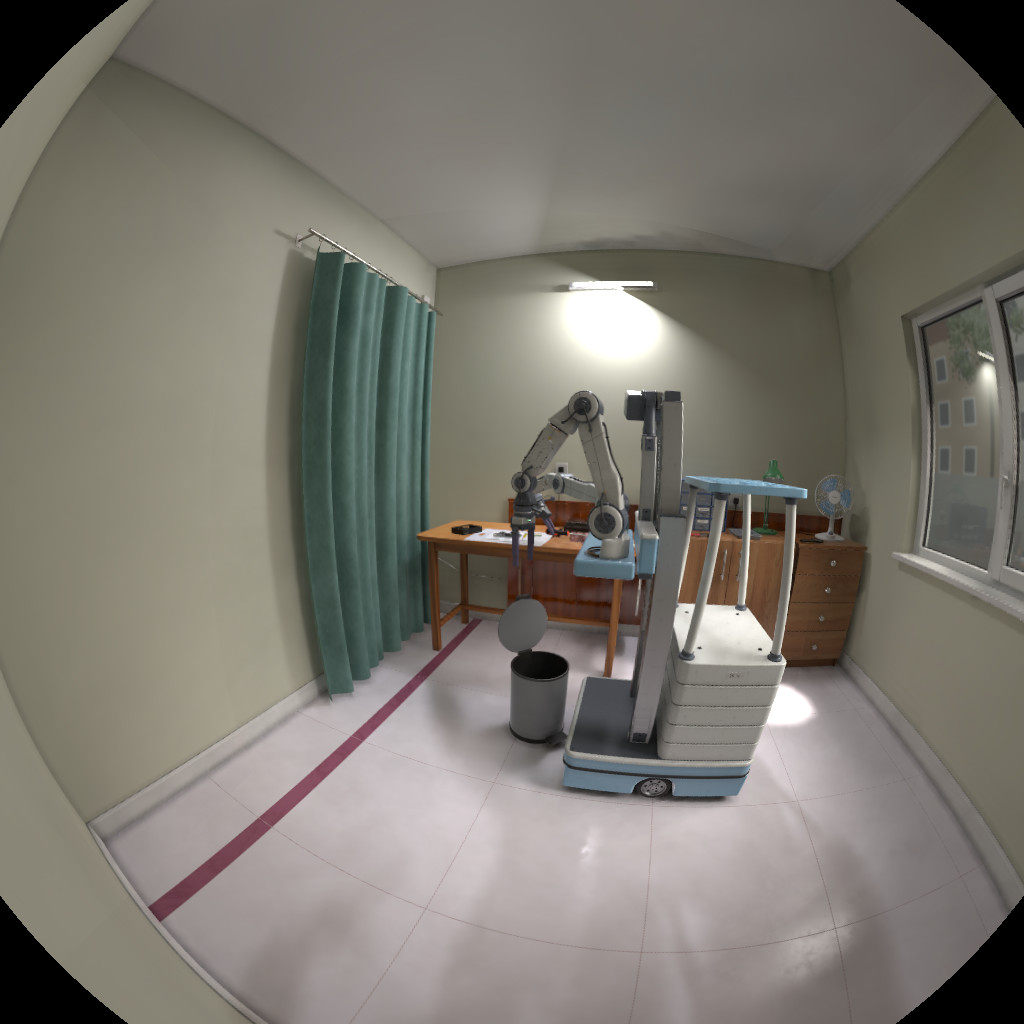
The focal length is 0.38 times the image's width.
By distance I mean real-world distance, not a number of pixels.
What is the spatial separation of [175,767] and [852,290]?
427.3cm

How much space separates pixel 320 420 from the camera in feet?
4.983

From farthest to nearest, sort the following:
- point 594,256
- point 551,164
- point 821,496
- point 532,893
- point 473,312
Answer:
point 473,312 > point 594,256 > point 821,496 > point 551,164 > point 532,893

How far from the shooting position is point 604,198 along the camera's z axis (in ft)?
5.268

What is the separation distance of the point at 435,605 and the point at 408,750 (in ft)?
3.193

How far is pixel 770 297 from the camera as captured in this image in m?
1.914

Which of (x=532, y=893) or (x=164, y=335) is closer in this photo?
(x=532, y=893)

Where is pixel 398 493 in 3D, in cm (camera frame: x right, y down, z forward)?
(-67.2, -10.9, 221.5)

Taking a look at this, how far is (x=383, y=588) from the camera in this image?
2.127 meters

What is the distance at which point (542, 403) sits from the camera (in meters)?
2.480

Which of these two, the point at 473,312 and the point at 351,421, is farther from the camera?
the point at 473,312

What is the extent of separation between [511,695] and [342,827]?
34.67 inches

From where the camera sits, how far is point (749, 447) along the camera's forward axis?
212.3cm

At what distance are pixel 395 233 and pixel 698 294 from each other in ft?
6.673

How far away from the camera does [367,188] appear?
4.789 feet

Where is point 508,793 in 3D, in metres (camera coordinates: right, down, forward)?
(-0.013, 1.036, 1.158)

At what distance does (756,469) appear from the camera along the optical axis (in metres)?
2.126

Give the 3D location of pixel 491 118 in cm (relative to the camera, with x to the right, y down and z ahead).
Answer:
(-8.7, -167.2, 102.5)

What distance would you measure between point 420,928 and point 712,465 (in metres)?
2.643

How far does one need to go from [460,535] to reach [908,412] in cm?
263.1

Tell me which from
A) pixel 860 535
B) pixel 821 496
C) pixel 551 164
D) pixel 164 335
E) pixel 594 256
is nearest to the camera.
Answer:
pixel 164 335

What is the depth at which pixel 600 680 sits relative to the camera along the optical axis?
1595 millimetres

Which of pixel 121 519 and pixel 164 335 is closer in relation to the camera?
pixel 121 519
